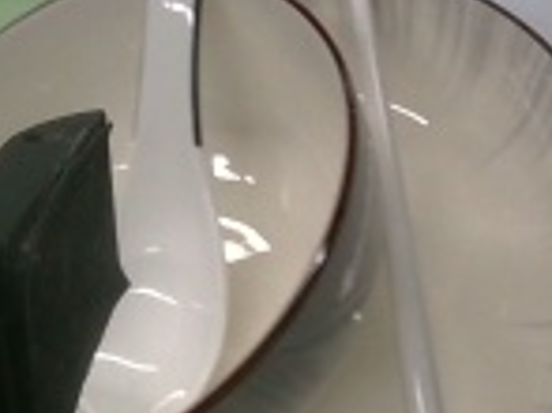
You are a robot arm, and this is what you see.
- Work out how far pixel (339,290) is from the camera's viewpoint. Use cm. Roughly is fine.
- 14cm
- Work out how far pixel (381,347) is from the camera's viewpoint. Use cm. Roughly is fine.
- 19cm
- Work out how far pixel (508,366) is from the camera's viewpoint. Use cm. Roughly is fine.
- 18cm
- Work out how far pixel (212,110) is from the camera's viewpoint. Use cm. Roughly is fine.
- 19cm
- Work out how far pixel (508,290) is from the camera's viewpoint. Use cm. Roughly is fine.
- 18cm
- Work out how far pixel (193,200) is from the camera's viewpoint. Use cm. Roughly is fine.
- 18cm
